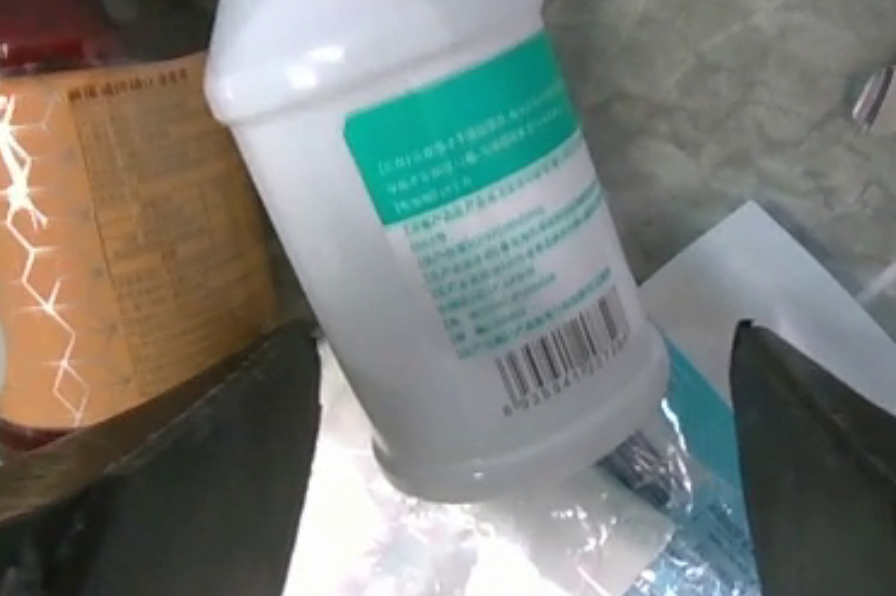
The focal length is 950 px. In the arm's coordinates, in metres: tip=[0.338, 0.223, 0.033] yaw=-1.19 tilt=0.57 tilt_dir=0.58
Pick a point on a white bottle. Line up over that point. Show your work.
White bottle: at (385, 88)
Spot straight below the gripper: (524, 346)
Gap right in the image: about -0.010 m
Gap up in the image: about 0.046 m
Image right, in the arm's axes = (cos(yaw), sin(yaw)) = (cos(-1.19), sin(-1.19)) = (0.372, -0.928)
Image up, in the arm's axes = (-sin(yaw), cos(yaw)) = (0.928, 0.372)
Move = gap right * image right + gap up * image up = -0.010 * (0.372, -0.928) + 0.046 * (0.928, 0.372) = (0.039, 0.026) m
New position = tip + move = (0.338, 0.223) + (0.039, 0.026) = (0.377, 0.249) m
Length of the move = sqrt(0.039^2 + 0.026^2) = 0.047 m
Lined up already (within 0.02 m)? 0.047 >= 0.02, so no
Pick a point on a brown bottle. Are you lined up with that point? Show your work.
Brown bottle: at (42, 42)
Spot straight below the gripper: (524, 346)
Gap right in the image: about -0.053 m
Gap up in the image: about 0.050 m
Image right, in the arm's axes = (cos(yaw), sin(yaw)) = (cos(-1.19), sin(-1.19)) = (0.372, -0.928)
Image up, in the arm's axes = (-sin(yaw), cos(yaw)) = (0.928, 0.372)
Move = gap right * image right + gap up * image up = -0.053 * (0.372, -0.928) + 0.050 * (0.928, 0.372) = (0.027, 0.068) m
New position = tip + move = (0.338, 0.223) + (0.027, 0.068) = (0.365, 0.291) m
Length of the move = sqrt(0.027^2 + 0.068^2) = 0.073 m
Lined up (within 0.02 m)? 0.073 >= 0.02, so no
